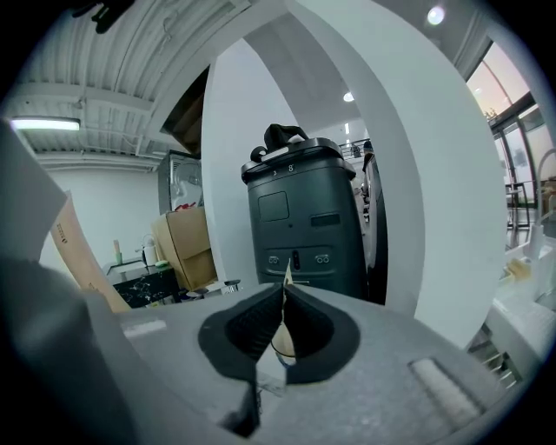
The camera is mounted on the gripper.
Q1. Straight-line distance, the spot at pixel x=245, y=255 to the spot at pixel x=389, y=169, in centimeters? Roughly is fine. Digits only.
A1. 86

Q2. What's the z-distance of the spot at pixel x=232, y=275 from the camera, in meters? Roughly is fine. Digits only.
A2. 0.74

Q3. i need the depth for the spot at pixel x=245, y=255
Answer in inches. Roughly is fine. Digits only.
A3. 34

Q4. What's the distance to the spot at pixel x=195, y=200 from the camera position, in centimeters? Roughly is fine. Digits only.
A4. 140

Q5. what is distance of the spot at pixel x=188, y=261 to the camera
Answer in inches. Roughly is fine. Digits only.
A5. 25

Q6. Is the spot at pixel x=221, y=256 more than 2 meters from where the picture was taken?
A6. Nope

